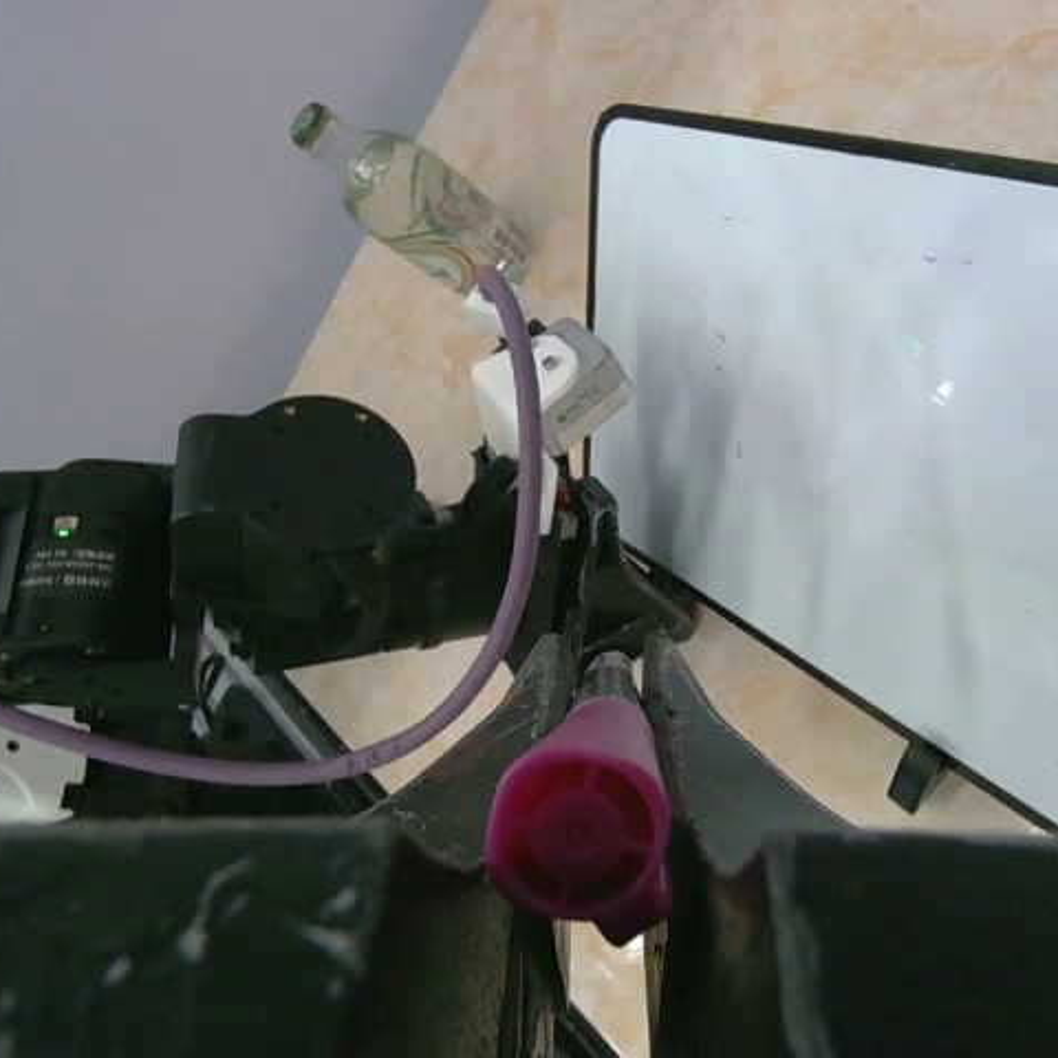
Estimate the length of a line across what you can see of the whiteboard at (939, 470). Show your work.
Actual size ≈ 20.5 cm
Edges: (903, 727), (983, 160)
Size in the image = √((983 - 903)² + (727 - 160)²) = 573 px
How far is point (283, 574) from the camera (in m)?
0.268
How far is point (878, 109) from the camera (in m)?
0.473
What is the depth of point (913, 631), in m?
0.324
